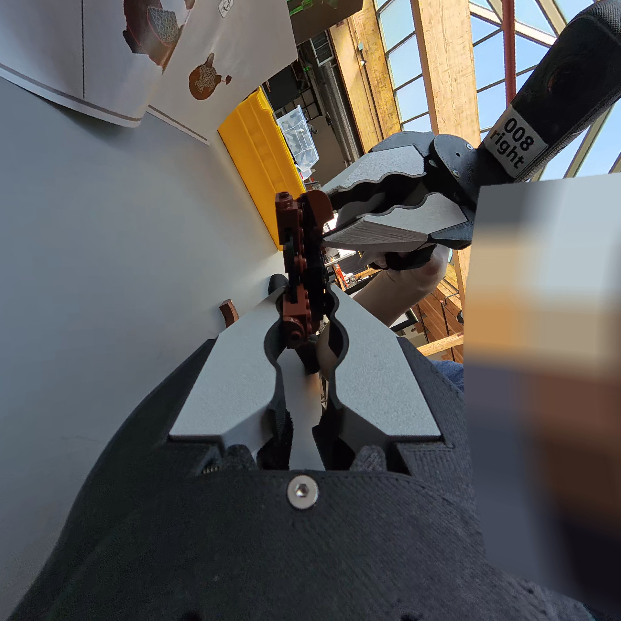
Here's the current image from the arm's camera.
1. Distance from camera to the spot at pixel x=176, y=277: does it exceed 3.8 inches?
Yep.
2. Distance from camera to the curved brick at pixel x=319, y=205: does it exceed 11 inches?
Nope.
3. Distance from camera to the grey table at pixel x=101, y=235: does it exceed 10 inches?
Nope.
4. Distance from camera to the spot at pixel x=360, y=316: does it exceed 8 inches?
Nope.
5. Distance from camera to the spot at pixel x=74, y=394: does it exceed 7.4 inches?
Nope.
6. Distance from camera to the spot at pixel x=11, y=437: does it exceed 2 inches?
Yep.
